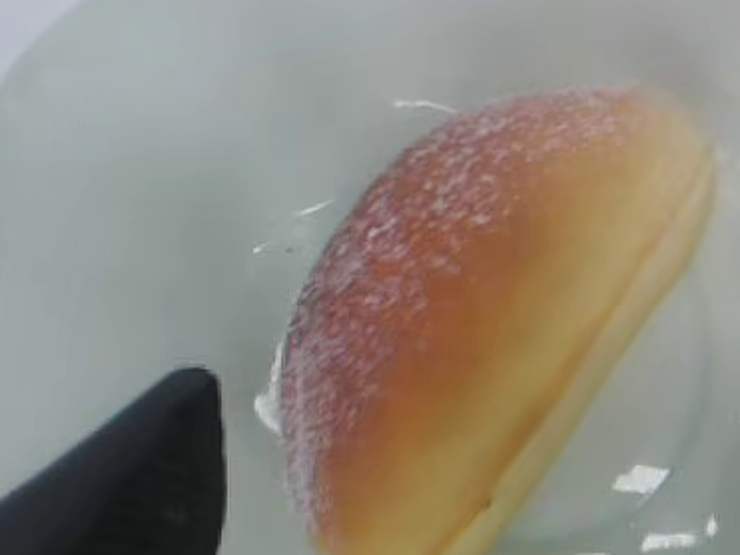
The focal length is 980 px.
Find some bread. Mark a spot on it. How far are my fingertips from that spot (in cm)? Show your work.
Where the fingertips would meet: at (513, 436), depth ≈ 12.0 cm
Bread: at (473, 304), depth ≈ 16.8 cm
Forward = object depth − fingertip depth = 16.8 − 12.0 = 4.8 cm
Right of the fingertips ≈ -0.6 cm
Down from the fingertips ≈ -1.0 cm
Total distance = √(forward² + right² + down²) = √(4.8² + (-0.6)² + (-1.0)²) = 4.9 cm
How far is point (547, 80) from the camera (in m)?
0.225
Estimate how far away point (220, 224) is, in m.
0.218
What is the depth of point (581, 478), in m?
0.220
